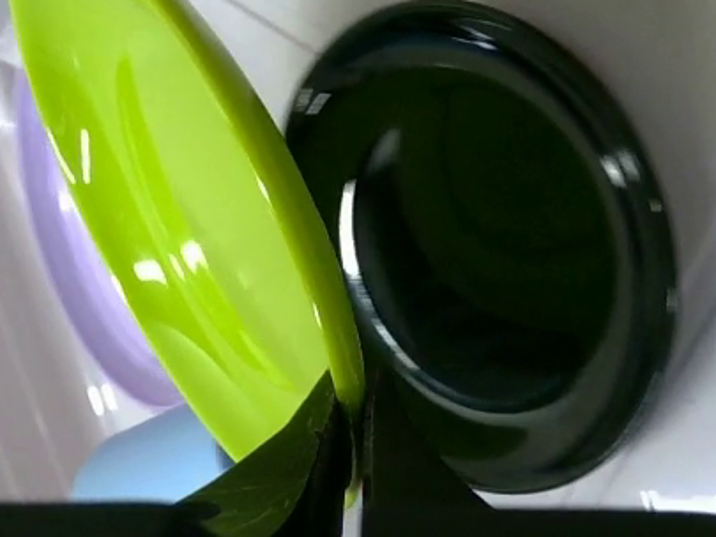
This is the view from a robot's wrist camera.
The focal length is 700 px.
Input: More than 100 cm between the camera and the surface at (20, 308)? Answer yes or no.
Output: no
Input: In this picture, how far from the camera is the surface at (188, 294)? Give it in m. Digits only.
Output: 0.215
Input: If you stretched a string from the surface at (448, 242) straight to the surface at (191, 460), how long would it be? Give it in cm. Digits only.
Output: 13.6
